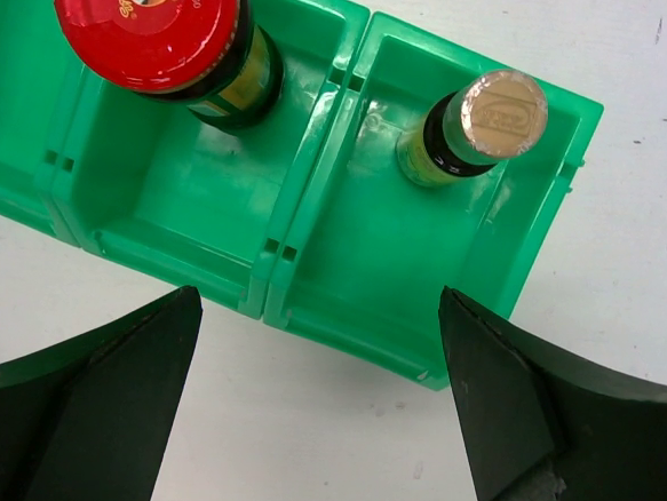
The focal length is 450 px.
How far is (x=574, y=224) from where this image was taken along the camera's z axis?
0.293 m

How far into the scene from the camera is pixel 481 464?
10.7 centimetres

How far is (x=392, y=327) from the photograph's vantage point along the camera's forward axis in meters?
0.292

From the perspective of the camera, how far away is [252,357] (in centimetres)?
31.7

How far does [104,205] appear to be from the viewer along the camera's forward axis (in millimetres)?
263

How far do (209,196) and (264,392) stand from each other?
0.470 ft

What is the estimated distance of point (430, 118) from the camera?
0.185 metres

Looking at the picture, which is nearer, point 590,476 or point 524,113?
point 590,476

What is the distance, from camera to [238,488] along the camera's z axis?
330 millimetres

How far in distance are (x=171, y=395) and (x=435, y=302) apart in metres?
0.209

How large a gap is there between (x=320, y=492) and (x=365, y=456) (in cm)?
4.4

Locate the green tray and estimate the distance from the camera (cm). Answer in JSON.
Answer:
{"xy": [316, 197], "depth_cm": 22.2}

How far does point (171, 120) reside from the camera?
294mm

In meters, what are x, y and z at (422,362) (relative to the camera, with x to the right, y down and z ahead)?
(0.053, 0.066, 0.265)

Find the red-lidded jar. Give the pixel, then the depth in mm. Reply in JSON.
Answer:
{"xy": [149, 26], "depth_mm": 158}

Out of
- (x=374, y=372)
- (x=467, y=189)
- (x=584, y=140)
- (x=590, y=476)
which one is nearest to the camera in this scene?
(x=590, y=476)

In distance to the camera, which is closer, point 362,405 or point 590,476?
point 590,476

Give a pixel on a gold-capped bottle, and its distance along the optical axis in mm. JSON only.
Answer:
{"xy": [498, 116], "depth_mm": 140}

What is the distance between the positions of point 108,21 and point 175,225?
0.162 metres

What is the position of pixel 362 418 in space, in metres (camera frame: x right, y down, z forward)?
(0.020, 0.119, 0.318)
